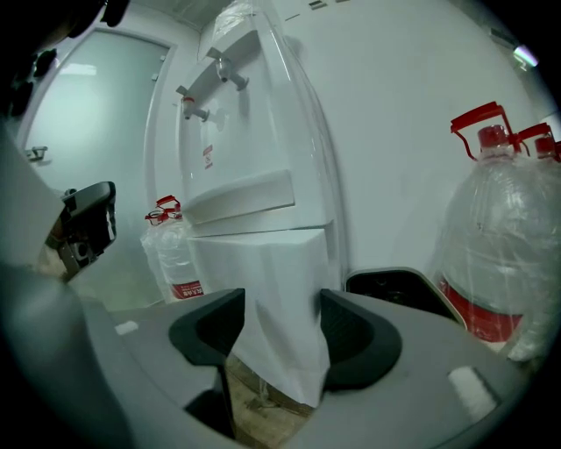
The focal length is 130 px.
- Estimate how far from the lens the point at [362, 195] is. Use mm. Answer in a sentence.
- It's roughly 329 millimeters from the lens.
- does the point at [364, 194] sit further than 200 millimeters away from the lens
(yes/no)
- yes
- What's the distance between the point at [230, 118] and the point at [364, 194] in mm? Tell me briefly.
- Straight line: 360 millimeters.
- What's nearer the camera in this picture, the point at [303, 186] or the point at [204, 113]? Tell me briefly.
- Should be the point at [303, 186].
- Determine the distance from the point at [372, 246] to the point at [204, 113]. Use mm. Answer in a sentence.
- It's about 533 millimeters.
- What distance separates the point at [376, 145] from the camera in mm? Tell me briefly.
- Estimated at 286 millimeters.
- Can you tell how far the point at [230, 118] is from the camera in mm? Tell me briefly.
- 186 millimeters, roughly.
